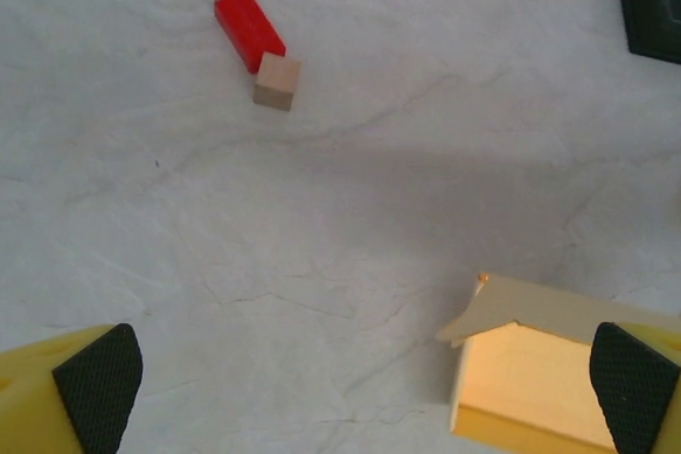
Say whether the small wooden cube at (277, 81) is less than 100 millimeters from the pincer tips. (yes/no) No.
